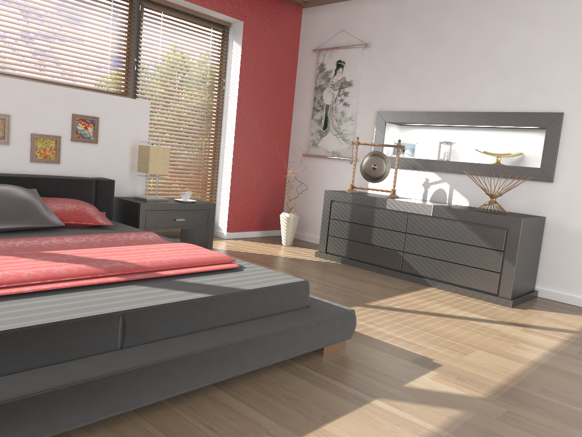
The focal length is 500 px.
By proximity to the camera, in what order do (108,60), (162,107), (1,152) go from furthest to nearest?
(162,107) > (108,60) > (1,152)

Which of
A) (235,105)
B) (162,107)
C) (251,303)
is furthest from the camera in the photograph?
(235,105)

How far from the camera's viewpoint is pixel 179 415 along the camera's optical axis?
5.28 feet

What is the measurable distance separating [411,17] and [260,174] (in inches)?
81.7

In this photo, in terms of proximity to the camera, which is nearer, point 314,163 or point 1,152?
point 1,152

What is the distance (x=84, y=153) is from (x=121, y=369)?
269 centimetres

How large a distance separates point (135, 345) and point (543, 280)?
3208 mm

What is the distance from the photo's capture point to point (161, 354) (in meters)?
1.61

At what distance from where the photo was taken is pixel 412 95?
177 inches

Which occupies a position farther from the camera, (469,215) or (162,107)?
(162,107)

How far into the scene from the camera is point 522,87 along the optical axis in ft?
12.7

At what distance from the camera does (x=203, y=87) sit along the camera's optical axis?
4.81 metres

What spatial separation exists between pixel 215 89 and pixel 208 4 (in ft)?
2.59

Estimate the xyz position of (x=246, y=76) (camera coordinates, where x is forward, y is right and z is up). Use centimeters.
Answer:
(493, -44, 139)

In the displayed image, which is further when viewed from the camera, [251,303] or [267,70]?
[267,70]

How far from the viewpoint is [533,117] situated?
3793 millimetres

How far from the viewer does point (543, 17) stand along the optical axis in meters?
3.75

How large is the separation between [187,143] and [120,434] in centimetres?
357

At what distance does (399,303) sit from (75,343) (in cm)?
218

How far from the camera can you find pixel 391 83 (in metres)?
4.63

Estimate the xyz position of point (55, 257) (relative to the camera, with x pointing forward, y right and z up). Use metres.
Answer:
(2.04, -0.95, -0.16)

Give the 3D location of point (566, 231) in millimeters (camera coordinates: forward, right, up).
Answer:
(3674, 2007, -93)

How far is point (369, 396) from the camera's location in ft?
6.13
